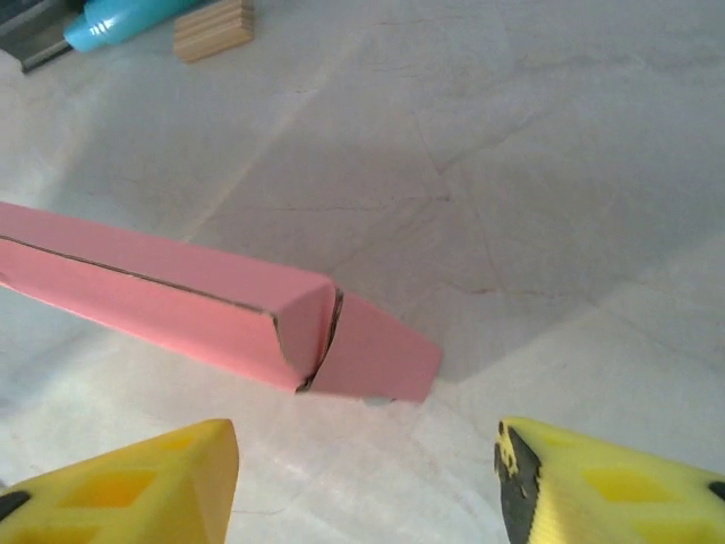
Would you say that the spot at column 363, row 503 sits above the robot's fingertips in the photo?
no

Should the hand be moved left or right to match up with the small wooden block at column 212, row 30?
left

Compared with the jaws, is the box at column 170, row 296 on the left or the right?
left

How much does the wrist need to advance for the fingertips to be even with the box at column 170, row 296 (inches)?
approx. 1.2 in

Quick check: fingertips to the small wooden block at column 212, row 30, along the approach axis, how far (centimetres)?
approx. 28.7 cm

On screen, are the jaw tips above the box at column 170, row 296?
no

